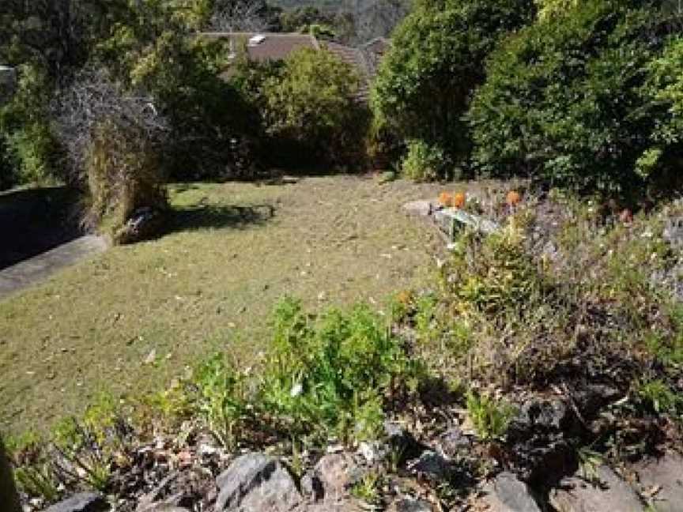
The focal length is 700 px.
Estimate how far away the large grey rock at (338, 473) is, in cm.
290.2
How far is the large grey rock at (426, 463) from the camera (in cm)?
293.6
